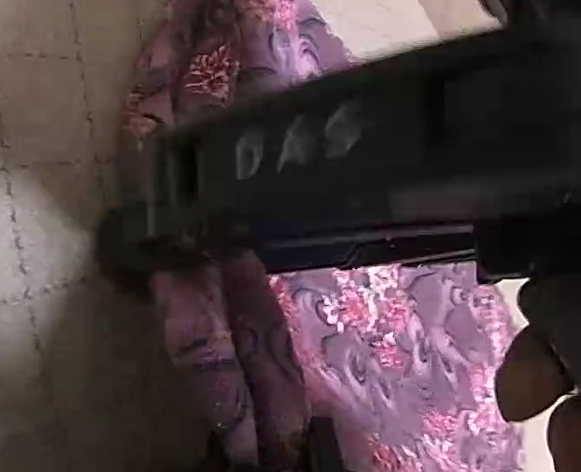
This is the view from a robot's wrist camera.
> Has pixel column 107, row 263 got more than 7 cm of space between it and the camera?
Yes.
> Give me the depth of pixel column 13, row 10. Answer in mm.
142 mm.
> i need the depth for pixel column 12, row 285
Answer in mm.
128 mm.
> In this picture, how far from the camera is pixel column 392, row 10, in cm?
51.3 cm.
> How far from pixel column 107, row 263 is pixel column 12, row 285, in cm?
3.2 cm.
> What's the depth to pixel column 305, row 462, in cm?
11.1 cm.
